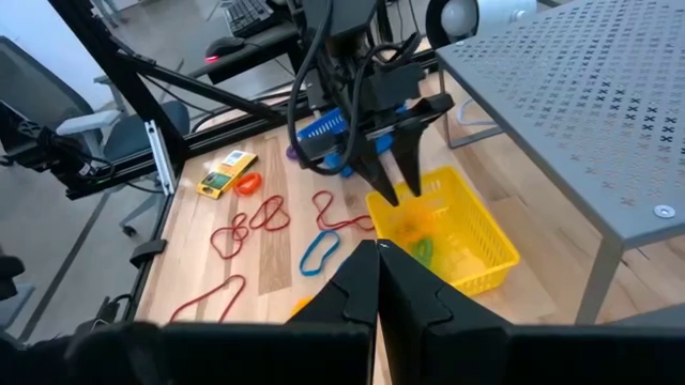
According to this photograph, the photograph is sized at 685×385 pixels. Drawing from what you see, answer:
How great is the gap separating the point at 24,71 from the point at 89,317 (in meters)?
1.229

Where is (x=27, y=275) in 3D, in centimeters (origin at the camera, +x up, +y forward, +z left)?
(-50.1, 213.9, 196.4)

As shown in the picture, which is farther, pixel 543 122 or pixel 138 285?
pixel 138 285

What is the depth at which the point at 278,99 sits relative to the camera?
2.717ft

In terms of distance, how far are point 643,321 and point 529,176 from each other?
201mm

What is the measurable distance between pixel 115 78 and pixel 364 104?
0.536 m

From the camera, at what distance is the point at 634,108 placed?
266mm

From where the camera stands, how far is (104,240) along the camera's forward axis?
2.161m

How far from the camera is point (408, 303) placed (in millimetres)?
67

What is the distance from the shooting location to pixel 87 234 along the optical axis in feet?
7.441

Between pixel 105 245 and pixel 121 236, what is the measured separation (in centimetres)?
10.9

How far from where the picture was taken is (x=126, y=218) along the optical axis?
84.83 inches

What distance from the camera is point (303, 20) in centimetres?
36.5

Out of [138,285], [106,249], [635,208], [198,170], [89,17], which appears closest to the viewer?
[635,208]

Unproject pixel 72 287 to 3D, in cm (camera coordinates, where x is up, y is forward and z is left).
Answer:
(-51.7, 192.2, 151.5)

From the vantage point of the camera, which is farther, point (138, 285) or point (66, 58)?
point (66, 58)

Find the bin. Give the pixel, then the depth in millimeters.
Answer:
(470, 251), 392 millimeters

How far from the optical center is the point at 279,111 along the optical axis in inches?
29.00
